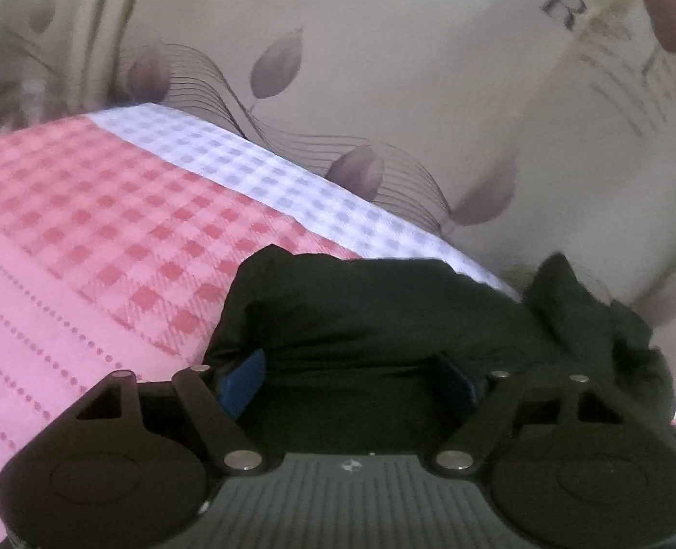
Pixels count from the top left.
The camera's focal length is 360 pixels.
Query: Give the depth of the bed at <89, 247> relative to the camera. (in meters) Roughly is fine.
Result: Approx. 0.17 m
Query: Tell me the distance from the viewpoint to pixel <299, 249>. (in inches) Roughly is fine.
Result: Approx. 10 in
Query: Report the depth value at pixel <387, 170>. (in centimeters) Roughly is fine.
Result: Approx. 36 cm
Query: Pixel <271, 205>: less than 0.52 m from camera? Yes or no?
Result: Yes
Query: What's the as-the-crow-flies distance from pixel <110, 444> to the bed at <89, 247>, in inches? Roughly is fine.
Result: Approx. 6 in
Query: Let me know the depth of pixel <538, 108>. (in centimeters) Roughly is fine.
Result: Approx. 25 cm
